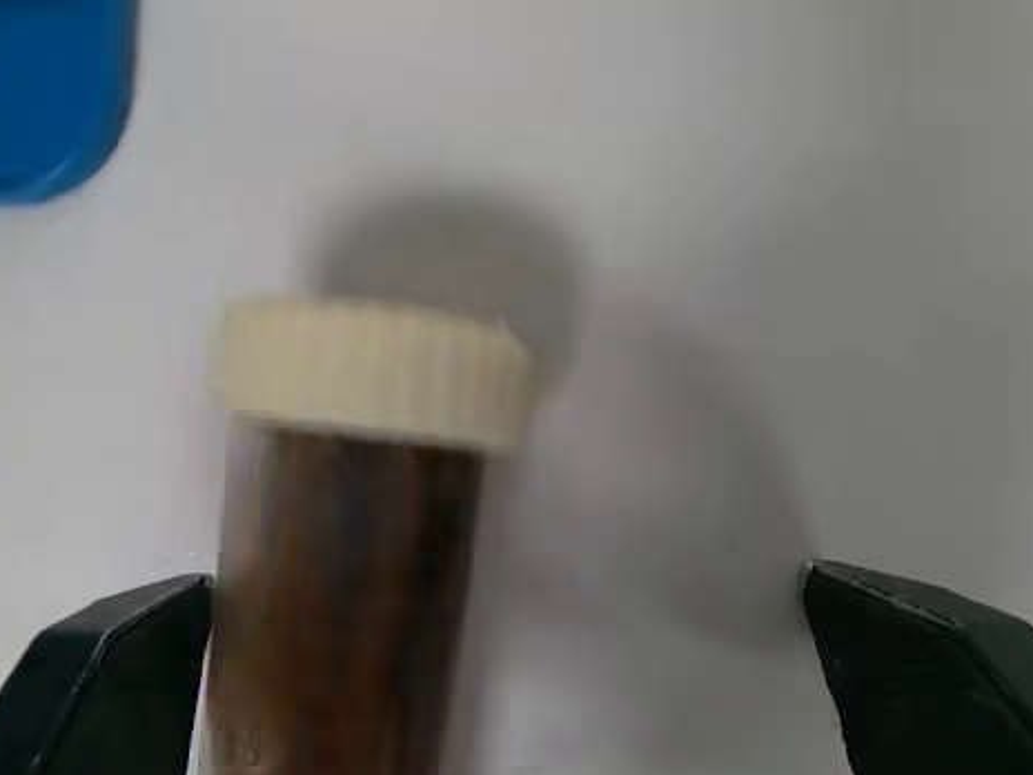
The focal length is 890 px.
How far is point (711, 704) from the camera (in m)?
0.106
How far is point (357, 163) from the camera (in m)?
0.114
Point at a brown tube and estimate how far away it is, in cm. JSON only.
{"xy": [346, 548], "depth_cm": 8.7}
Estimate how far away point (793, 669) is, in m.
0.105
